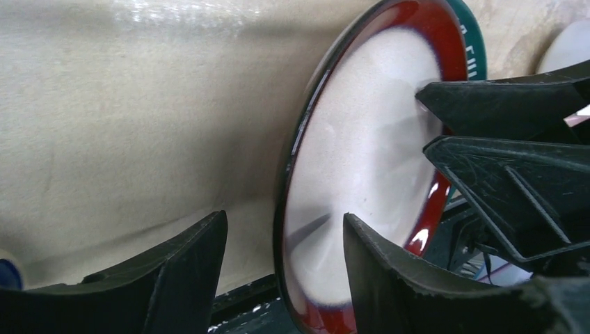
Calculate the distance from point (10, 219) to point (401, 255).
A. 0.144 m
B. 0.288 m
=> A.
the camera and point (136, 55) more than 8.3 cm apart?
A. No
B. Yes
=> B.
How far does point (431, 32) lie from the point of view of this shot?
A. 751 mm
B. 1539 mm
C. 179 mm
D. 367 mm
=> C.
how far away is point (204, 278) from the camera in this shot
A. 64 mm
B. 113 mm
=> B.
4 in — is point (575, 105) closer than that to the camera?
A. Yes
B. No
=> B.
